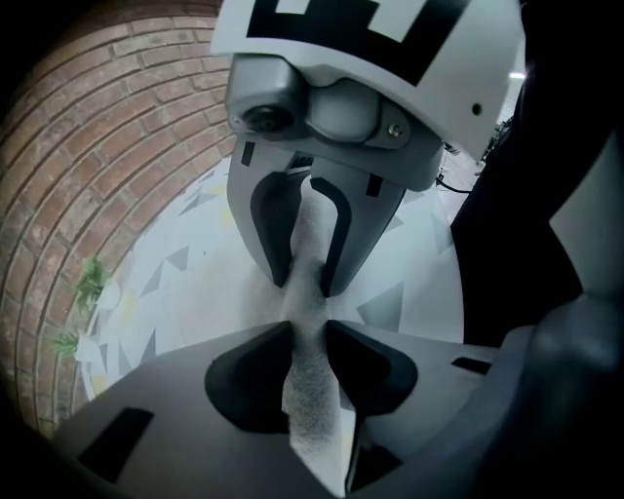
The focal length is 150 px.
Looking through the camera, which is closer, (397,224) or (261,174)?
(261,174)

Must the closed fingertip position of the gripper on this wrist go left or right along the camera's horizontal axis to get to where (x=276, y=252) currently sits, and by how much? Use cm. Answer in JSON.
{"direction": "left", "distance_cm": 3.5}

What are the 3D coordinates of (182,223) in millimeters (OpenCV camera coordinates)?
(-254, -53, 241)

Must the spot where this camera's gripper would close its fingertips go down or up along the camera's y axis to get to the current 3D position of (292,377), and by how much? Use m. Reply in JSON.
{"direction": "down", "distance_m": 0.033}

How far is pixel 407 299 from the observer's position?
0.122 metres

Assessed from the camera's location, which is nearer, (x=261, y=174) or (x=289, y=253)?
(x=261, y=174)

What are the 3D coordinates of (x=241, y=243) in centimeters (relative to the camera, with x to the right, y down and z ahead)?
(-9.1, -0.9, 18.8)

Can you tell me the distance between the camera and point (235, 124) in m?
0.065

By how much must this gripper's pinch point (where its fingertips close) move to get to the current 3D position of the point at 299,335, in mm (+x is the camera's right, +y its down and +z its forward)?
(-14, 8, -14)

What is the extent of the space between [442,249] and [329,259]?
0.503 feet

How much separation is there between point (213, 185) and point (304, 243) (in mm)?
332

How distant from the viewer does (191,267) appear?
17.5cm

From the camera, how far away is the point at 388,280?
0.136 meters

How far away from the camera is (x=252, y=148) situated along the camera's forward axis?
85mm

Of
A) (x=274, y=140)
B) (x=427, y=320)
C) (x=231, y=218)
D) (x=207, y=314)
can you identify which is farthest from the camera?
(x=231, y=218)

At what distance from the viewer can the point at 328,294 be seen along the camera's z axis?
0.118 m

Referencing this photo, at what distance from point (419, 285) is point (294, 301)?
12.6cm

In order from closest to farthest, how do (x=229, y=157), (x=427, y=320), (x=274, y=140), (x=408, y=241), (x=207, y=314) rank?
1. (x=274, y=140)
2. (x=427, y=320)
3. (x=207, y=314)
4. (x=408, y=241)
5. (x=229, y=157)

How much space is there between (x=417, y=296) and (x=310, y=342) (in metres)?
0.112

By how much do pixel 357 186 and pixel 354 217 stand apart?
0.80 inches

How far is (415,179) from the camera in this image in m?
0.066

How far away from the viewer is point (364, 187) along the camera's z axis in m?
0.082

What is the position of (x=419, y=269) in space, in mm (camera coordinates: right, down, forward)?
(120, 22, 136)

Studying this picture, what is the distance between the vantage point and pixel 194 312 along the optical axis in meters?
0.136

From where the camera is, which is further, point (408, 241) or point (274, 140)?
point (408, 241)

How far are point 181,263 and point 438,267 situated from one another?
0.341m

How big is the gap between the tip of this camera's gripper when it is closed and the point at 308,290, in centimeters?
2.2
